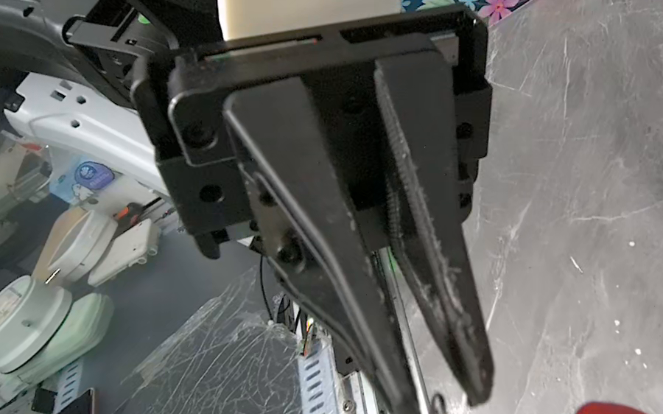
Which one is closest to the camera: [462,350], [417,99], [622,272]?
[462,350]

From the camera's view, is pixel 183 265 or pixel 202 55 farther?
pixel 183 265

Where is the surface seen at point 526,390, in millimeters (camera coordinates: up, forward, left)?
(-144, 389, -164)

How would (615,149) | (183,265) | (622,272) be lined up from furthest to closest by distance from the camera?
(183,265), (615,149), (622,272)

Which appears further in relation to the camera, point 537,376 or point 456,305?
point 537,376

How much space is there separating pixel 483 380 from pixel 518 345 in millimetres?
349

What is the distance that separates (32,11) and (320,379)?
0.370 metres

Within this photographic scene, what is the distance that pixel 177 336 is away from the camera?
68.4 cm

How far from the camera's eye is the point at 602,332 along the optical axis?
37.1cm

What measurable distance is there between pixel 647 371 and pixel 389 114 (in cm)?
34.1

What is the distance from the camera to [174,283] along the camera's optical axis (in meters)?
0.745

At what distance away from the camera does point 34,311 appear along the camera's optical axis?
29.55 inches

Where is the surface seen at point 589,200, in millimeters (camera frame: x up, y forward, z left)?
(6, 436, -249)

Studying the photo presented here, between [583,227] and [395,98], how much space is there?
1.237ft

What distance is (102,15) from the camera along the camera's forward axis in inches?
10.61

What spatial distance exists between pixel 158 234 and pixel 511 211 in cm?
55.4

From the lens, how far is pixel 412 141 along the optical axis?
0.118 meters

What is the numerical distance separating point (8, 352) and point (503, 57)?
28.55 inches

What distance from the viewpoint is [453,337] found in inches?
3.97

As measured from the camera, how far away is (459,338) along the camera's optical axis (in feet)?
0.327

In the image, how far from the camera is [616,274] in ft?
1.267

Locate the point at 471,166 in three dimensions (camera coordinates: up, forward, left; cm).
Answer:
(1.4, 17.5, -5.2)

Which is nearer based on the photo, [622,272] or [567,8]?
[622,272]
